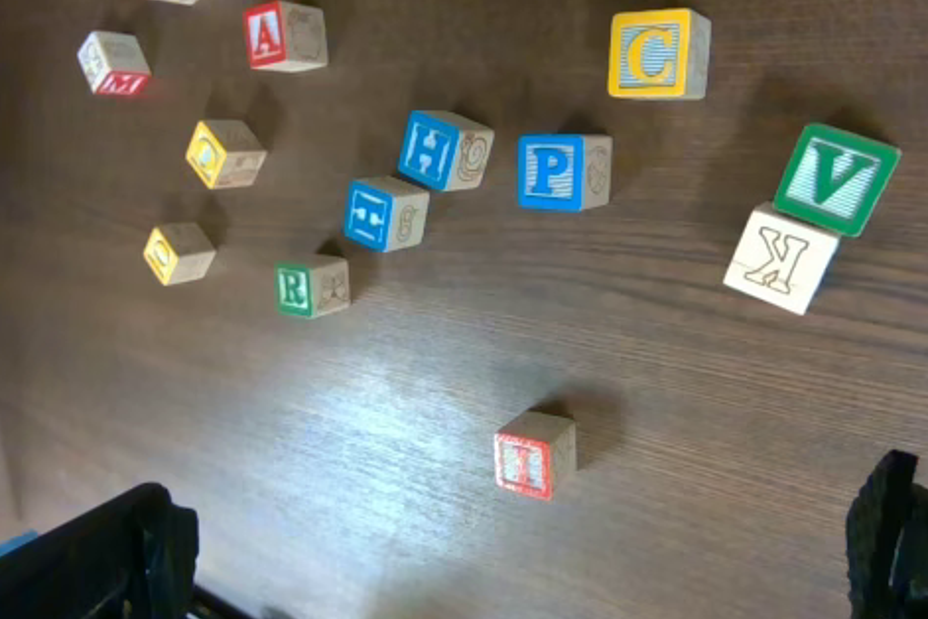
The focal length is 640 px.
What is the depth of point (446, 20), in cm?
31.3
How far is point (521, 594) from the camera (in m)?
0.366
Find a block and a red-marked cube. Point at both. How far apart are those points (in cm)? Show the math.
Block: at (785, 251), depth ≈ 22.5 cm
Red-marked cube: at (536, 440), depth ≈ 30.1 cm
Difference across the image ≈ 11.8 cm
Depth difference = 30.1 − 22.5 = 7.6 cm
Straight-line distance = √(difference across the image² + depth difference²) = √(11.8² + 7.6²) = 14.0 cm
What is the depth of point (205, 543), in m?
0.547
